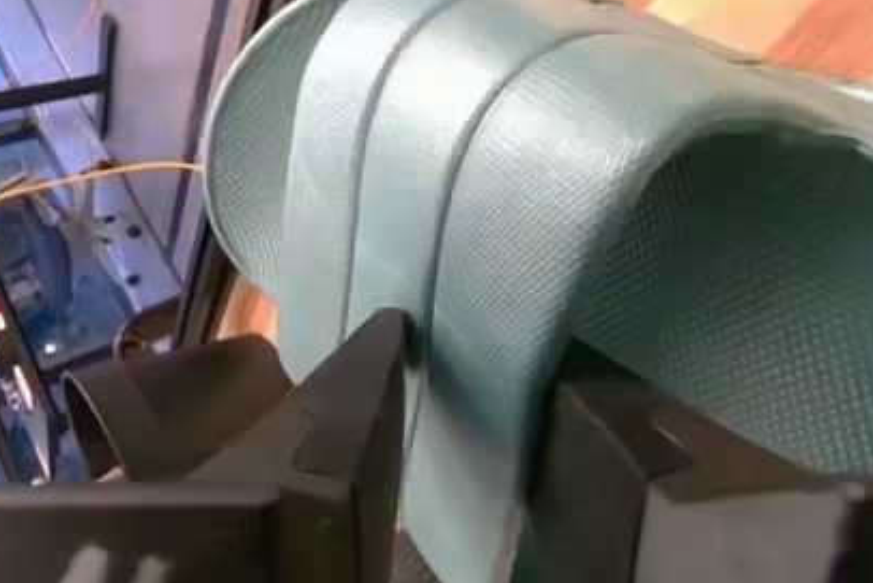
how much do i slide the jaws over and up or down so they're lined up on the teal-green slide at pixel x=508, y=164 0.4cm to the right and 3.0cm up, roughly.
